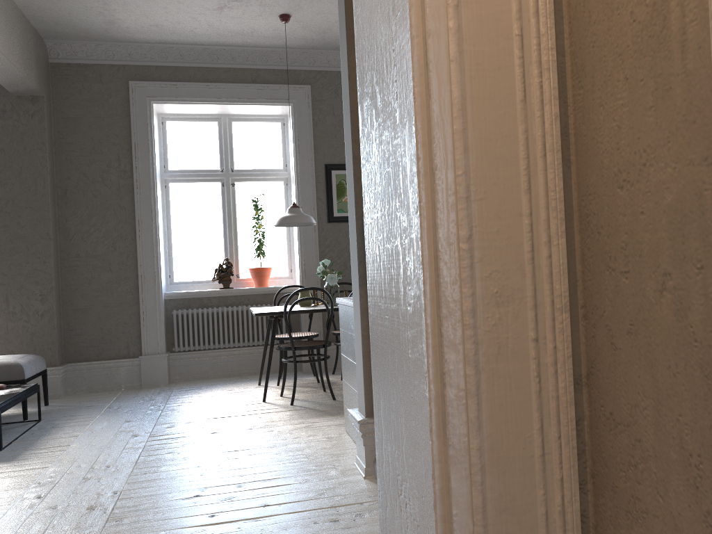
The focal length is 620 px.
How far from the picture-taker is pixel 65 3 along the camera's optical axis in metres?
4.98

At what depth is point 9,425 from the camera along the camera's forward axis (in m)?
4.59

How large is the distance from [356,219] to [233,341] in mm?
3759

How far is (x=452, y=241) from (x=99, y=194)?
19.1 ft

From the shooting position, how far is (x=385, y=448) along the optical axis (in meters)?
1.14

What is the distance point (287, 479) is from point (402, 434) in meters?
2.25

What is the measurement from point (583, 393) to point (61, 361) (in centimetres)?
586

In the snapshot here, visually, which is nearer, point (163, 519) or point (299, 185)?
point (163, 519)

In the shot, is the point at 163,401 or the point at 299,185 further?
the point at 299,185

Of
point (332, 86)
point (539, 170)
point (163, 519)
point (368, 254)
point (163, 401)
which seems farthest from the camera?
point (332, 86)

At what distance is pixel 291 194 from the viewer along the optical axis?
22.0 ft

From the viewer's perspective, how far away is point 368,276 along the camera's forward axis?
1.21 meters

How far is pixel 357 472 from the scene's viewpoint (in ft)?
10.2

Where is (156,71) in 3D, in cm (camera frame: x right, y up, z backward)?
(-222, 192, -606)

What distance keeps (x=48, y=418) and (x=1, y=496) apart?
6.28 feet

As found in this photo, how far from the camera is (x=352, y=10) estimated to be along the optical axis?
10.1 ft

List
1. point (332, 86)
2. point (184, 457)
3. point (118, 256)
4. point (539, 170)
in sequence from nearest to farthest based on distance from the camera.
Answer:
point (539, 170), point (184, 457), point (118, 256), point (332, 86)

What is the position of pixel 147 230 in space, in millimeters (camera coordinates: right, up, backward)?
(-2283, 355, -5988)

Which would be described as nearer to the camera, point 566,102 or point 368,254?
point 566,102

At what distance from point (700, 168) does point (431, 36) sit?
0.39 metres

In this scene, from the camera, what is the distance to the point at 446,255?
33.8 inches

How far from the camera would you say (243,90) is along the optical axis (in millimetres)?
6227

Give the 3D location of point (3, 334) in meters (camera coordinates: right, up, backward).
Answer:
(-3.40, -0.61, -5.52)
